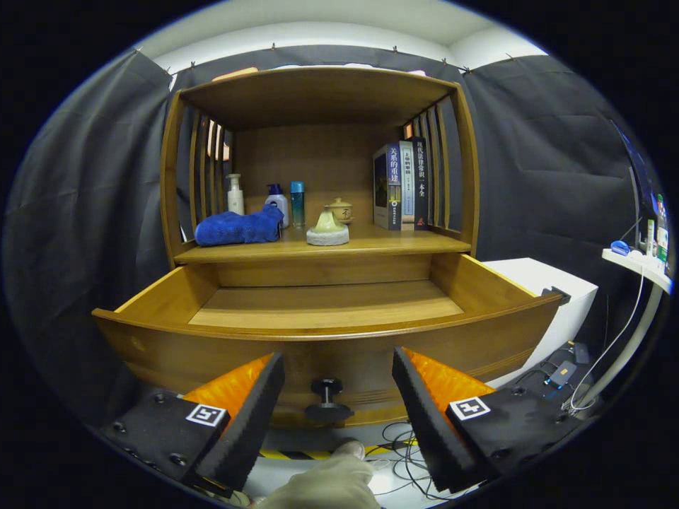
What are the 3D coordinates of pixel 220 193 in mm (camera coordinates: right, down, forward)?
(-301, -182, 515)

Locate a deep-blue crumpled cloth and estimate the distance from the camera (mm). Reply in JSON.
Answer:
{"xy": [238, 227], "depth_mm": 382}

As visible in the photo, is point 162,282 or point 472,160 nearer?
point 162,282

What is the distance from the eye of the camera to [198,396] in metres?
0.072

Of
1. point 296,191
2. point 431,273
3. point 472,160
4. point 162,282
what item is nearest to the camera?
point 162,282

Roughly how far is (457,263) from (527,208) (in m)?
0.928

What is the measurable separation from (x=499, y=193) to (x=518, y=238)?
29.8cm

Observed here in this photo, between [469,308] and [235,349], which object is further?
[469,308]

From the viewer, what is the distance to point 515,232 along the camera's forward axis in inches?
37.38

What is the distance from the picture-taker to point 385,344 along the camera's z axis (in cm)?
14.1

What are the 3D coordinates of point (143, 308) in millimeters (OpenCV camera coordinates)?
(-259, 78, 215)

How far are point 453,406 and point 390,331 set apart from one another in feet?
0.261

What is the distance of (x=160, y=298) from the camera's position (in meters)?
0.258

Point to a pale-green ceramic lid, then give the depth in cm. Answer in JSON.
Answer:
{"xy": [327, 227], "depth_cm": 37.0}

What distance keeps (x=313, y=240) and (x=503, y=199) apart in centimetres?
115.7

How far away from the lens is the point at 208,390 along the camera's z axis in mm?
80

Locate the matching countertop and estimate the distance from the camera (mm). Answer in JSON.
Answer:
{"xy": [373, 246], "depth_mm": 360}

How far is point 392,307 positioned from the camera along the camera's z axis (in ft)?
1.252

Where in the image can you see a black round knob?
[327,400]

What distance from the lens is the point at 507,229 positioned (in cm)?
99.5

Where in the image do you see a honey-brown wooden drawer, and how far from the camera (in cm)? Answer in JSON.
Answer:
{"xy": [330, 311], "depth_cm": 37.9}

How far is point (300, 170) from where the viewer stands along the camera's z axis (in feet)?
2.040
